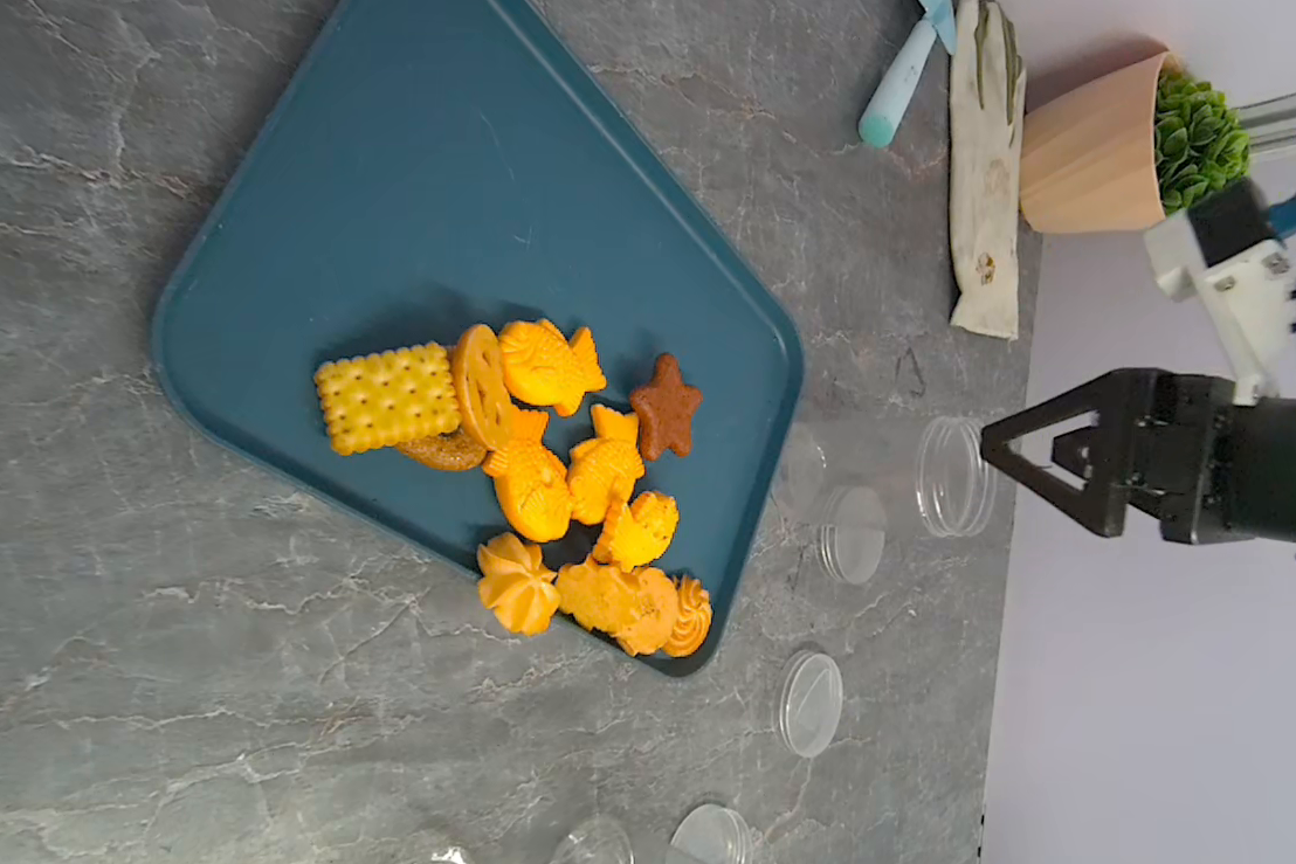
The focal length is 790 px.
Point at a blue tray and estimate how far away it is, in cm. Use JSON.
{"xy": [448, 191], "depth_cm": 32.7}
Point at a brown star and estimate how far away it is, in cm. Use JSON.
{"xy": [666, 405], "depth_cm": 39.9}
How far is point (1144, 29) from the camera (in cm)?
65.7
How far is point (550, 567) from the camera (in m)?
0.371
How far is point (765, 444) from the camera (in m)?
0.480
